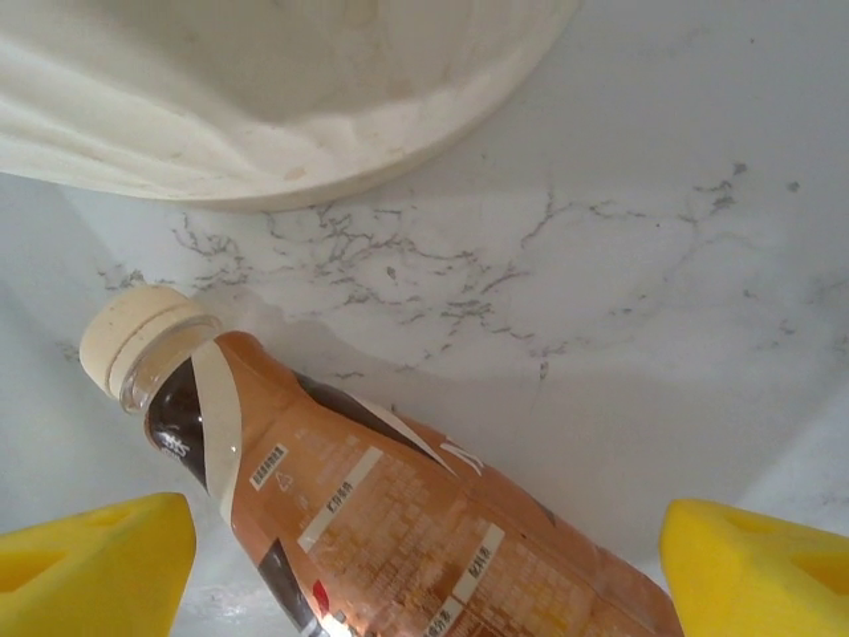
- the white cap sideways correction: 7.4 centimetres left
